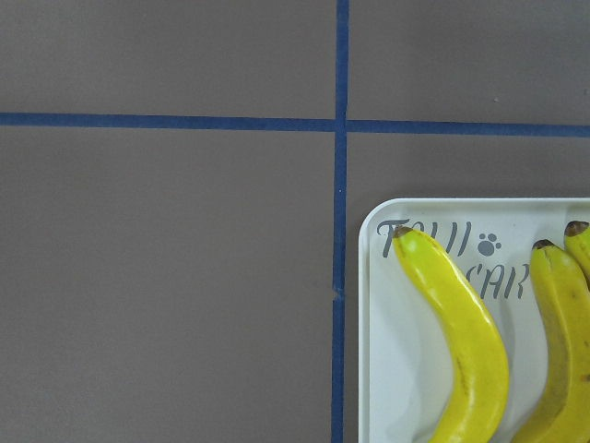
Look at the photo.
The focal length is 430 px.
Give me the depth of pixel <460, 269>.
Roughly 357 millimetres from the viewpoint.
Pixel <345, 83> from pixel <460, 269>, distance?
Approximately 180 millimetres.
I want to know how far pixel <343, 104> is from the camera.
That's 345 millimetres.
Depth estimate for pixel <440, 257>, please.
Somewhere near 325 millimetres.
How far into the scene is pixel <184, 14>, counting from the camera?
Roughly 334 millimetres from the viewpoint.
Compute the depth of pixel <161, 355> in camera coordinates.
344 millimetres or so.
